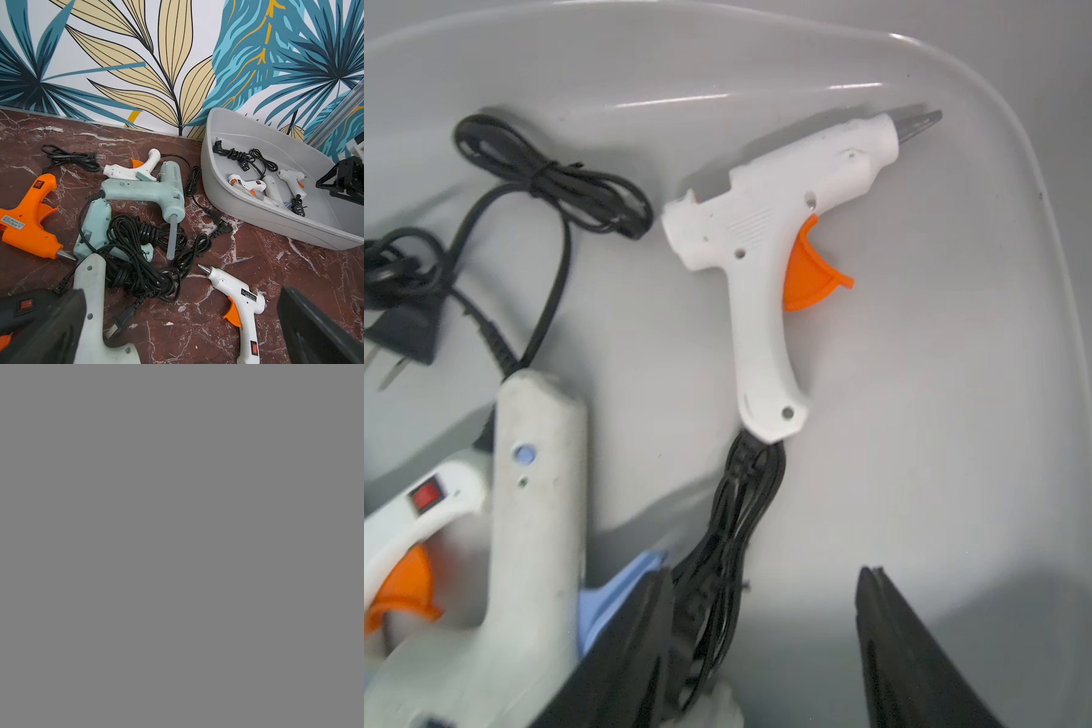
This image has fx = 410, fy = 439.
Which sits further from the lens, the hot melt glue gun seen at 769,251 or the plug seen at 396,335?
=> plug
Tell me how far into the scene pixel 1070,627 sits, measured from the camera. I need it in meters. Round it. Digits only.
=> 0.15
How far is it from the hot melt glue gun seen at 769,251 over to pixel 1070,627 (meters)? Round it. Digits only.
=> 0.19
Depth of pixel 832,80 from the viewer (meters)? Round it. Digits only.
=> 0.18
